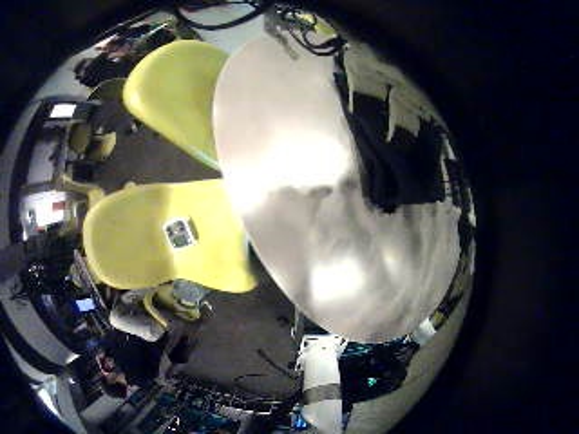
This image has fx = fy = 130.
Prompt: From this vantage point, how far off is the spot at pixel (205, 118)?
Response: approximately 29.9 cm

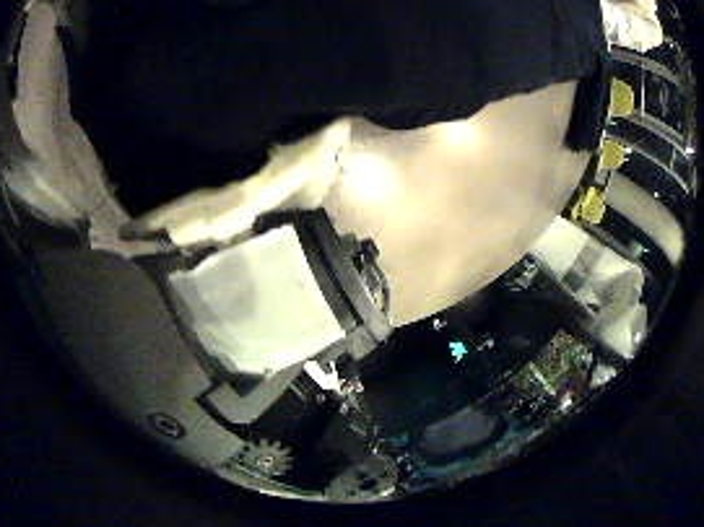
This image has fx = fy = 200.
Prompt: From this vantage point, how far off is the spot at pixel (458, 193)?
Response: approximately 9.3 cm

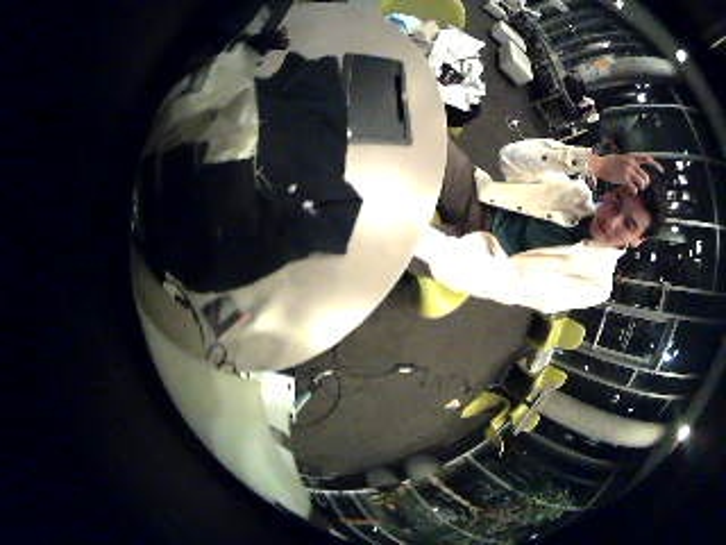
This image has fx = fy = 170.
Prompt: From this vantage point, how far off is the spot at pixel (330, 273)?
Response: approximately 23.8 cm

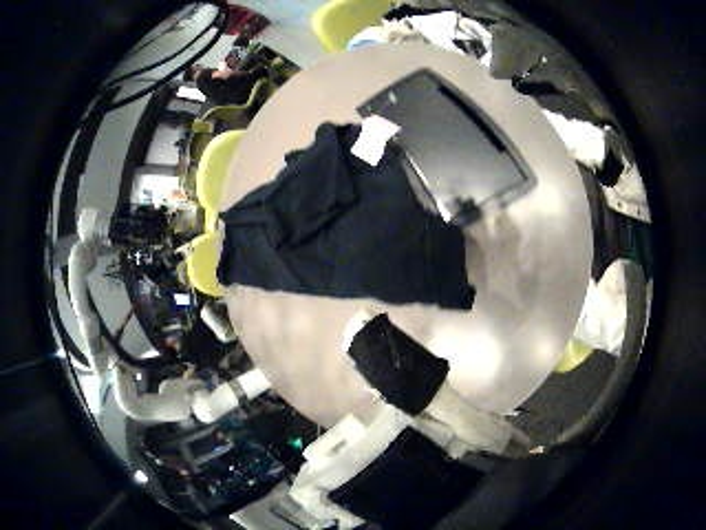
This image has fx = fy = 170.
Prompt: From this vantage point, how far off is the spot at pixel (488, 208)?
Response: approximately 13.0 cm

